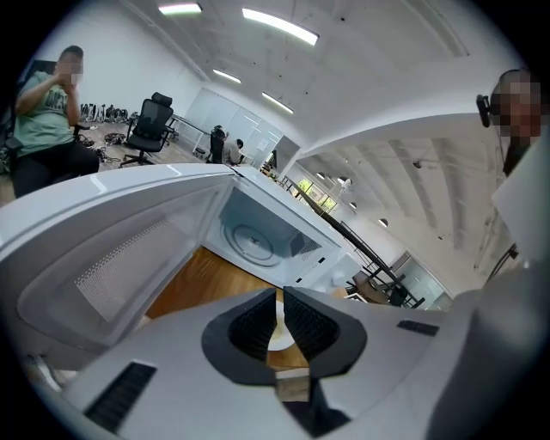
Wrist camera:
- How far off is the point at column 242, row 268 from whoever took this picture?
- about 37.9 cm
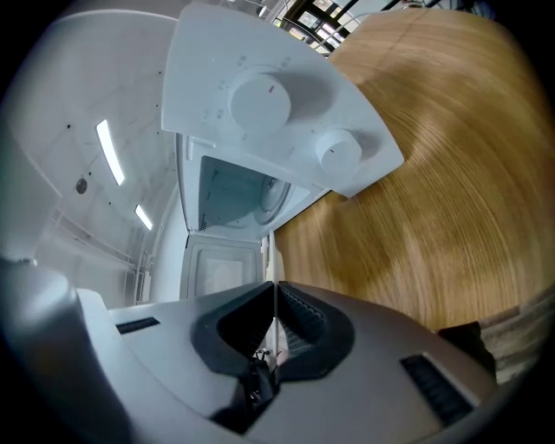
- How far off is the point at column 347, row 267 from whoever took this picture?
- about 18.5 cm
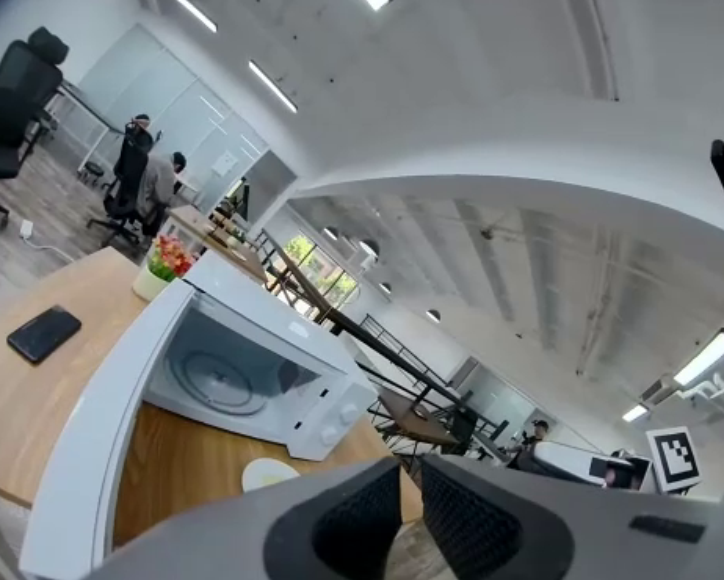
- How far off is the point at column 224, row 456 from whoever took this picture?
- about 36.3 cm
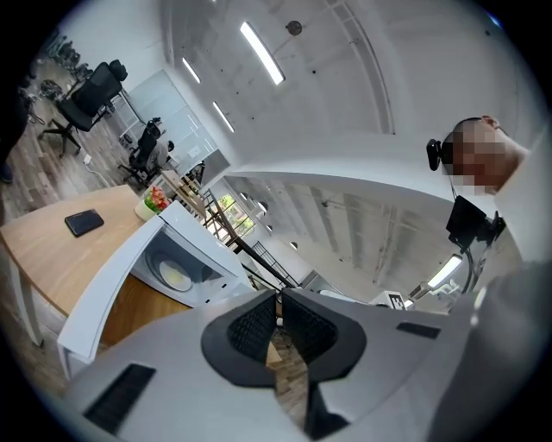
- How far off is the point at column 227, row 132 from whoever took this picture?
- about 421.4 cm
